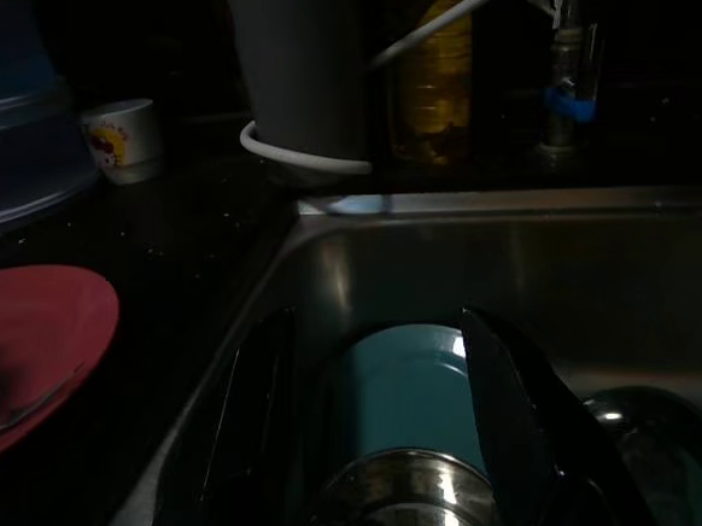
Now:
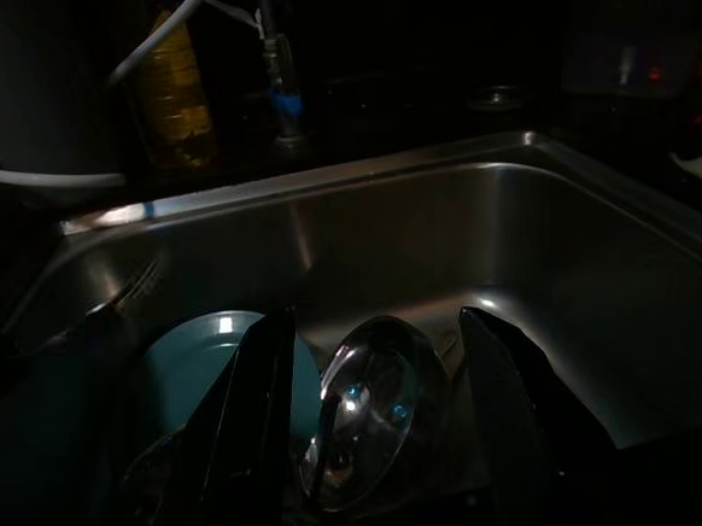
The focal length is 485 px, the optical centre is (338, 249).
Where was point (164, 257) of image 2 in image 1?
[392, 256]
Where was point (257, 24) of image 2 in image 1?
[554, 11]
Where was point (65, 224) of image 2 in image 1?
[302, 205]
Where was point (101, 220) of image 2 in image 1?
[337, 206]
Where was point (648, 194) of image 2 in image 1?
out of view
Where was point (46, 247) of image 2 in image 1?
[283, 225]
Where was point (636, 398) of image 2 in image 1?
out of view
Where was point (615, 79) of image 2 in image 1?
out of view
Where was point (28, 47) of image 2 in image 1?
[315, 22]
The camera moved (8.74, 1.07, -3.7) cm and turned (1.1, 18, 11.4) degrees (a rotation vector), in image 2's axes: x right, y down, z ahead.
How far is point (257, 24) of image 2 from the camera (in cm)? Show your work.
Same point in image 1: (554, 11)
Lens distortion: small
Without the rotation = (554, 11) rotated by (-1.1, -18, -11.4) degrees = (344, 18)
Disparity in x = 344 - 257 = 87 px
Pixels from centre = 344 - 338 = 6 px
Depth = (focal length × move right - pixels from centre × move ahead) / disparity = (485 × 8.74 - 6 × (-3.7)) / 87 = (4238.9 - (-22.2)) / 87 = 4261.1 / 87 = 49.0 cm
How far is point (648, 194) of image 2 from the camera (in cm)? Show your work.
Same point in image 1: out of view, so can't triangulate
Estimated depth ≈ 37.7 cm
